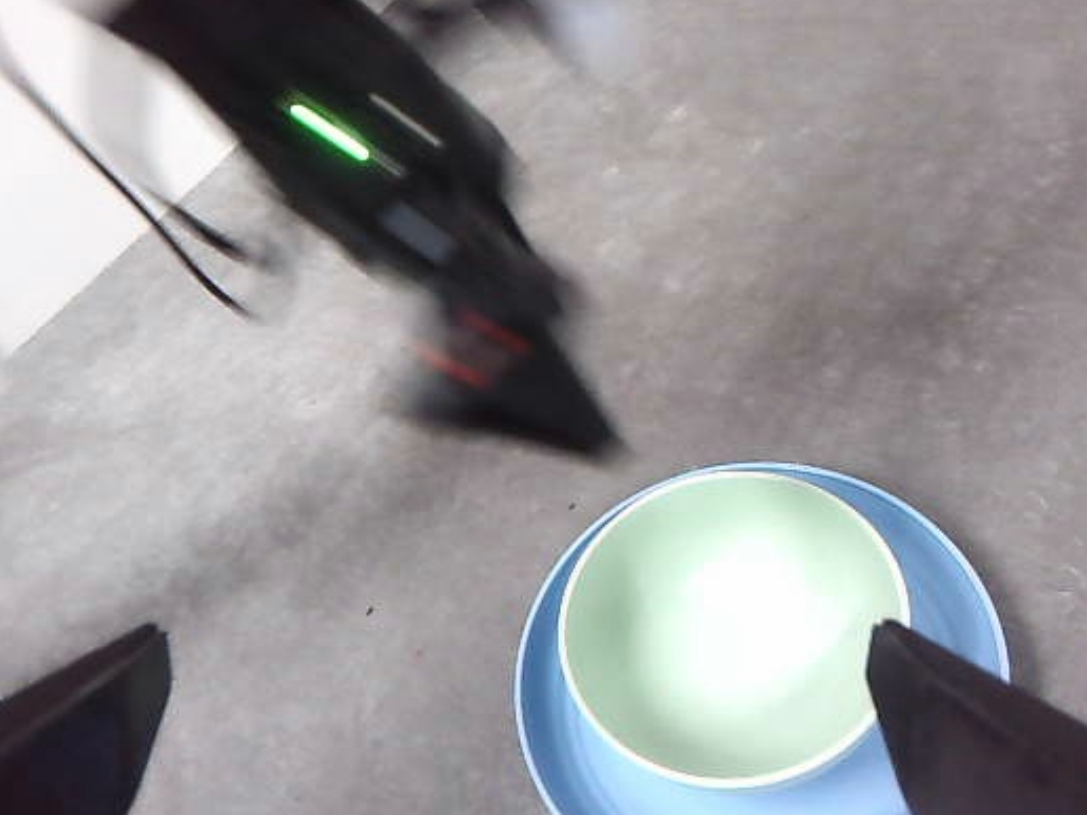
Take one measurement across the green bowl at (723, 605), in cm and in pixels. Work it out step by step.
Real span ≈ 13.2 cm
Opposite edges: (677, 777), (781, 476)
Span in pixels = sqrt((781 - 677)^2 + (777 - 476)^2) = 318 px
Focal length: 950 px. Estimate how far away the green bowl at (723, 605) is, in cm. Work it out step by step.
Distance = focal length * real span / span in pixels = 950 * 13.2 / 318 = 39.4 cm
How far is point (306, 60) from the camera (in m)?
0.27
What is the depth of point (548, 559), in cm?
48.8
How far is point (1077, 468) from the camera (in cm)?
42.4
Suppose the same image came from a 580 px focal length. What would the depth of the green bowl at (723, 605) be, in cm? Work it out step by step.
Distance = focal length * real span / span in pixels = 580 * 13.2 / 318 = 24.1 cm
